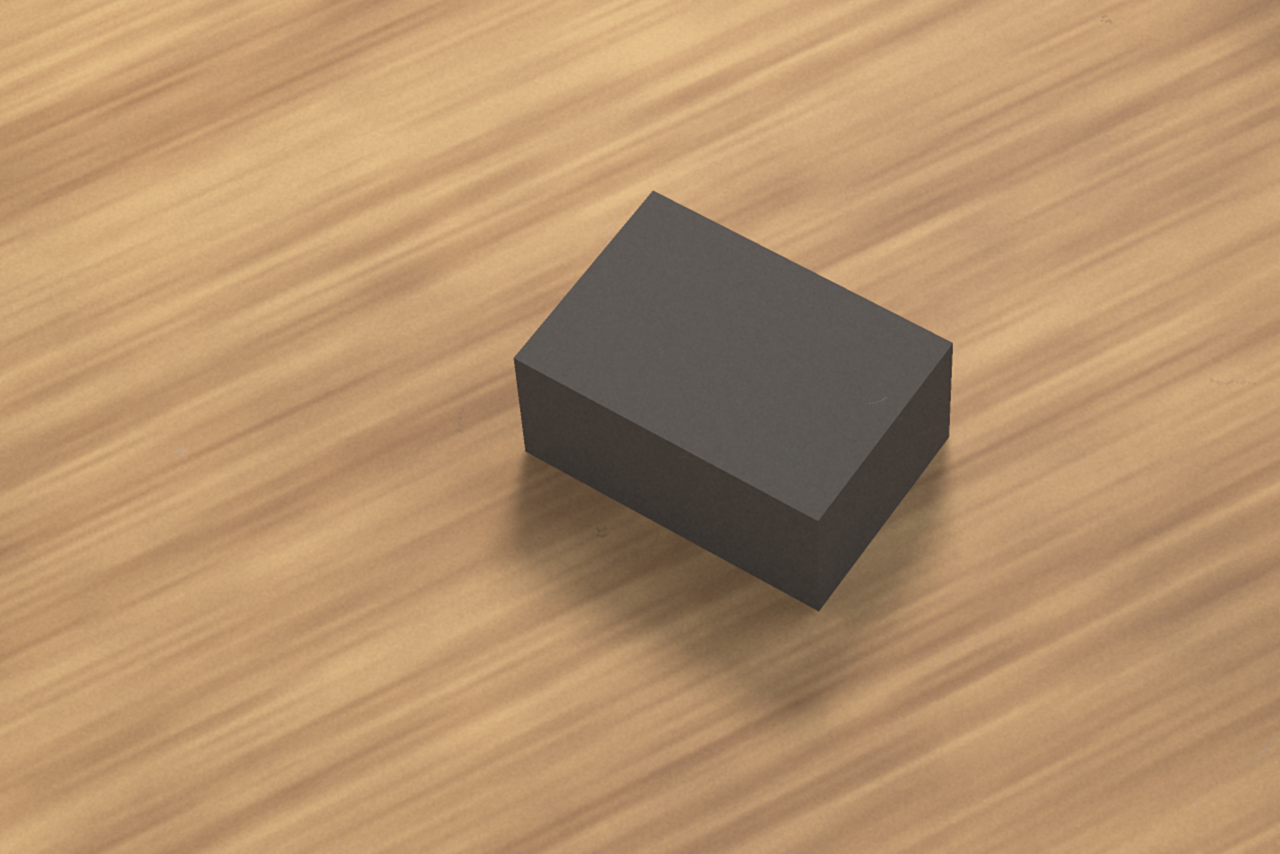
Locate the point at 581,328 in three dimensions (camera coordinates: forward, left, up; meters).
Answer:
(0.666, 0.010, 0.018)

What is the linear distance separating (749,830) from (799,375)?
8.0cm

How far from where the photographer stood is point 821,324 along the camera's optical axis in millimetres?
664

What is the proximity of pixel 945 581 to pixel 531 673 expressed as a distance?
7.6 centimetres

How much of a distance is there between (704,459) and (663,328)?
0.029 meters

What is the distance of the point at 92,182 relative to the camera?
728 mm

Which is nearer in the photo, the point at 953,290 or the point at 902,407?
the point at 902,407

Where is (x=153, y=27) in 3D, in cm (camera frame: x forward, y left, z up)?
(74.9, 9.7, 8.0)

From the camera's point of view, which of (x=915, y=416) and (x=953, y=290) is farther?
(x=953, y=290)

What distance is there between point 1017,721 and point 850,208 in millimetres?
116

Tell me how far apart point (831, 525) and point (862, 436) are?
0.016 metres

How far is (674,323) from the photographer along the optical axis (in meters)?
0.666

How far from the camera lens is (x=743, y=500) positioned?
25.66 inches

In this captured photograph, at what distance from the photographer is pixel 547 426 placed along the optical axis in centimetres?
67.5

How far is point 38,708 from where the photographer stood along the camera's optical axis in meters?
0.662

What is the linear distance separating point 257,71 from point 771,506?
160 mm

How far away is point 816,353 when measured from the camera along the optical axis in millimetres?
661

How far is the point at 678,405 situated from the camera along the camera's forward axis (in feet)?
2.152

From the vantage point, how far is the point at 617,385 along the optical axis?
65.9 cm

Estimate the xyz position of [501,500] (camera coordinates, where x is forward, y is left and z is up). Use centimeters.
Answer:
(68.2, 2.5, -1.3)
